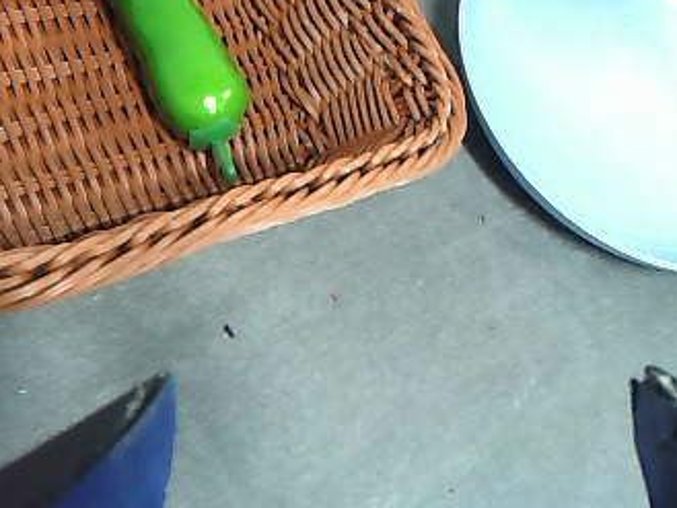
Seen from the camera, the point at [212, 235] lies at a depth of 28.6 cm.
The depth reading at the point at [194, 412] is 32.5 cm.
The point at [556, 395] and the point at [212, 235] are 16.2 cm apart.
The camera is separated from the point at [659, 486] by 10.2 cm.
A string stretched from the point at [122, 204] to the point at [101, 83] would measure 5.0 cm.
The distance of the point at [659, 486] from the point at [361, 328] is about 25.5 cm.
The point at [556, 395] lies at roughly 36.8 cm from the camera.
